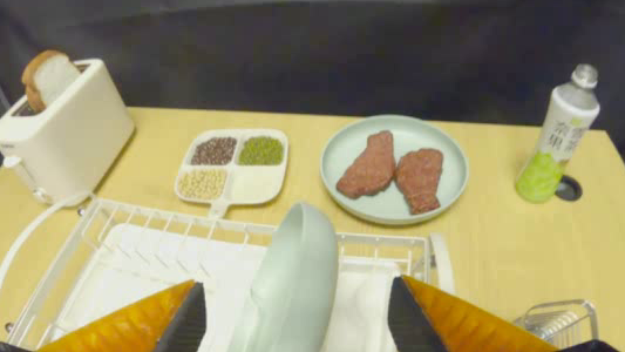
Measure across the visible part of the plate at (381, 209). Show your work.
True span ≈ 21.3 cm
Opposite edges: (321, 170), (467, 170)
Span in pixels = 467 - 321 = 146 px
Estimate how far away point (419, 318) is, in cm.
10.6
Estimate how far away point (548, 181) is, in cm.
42.4
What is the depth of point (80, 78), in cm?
51.0
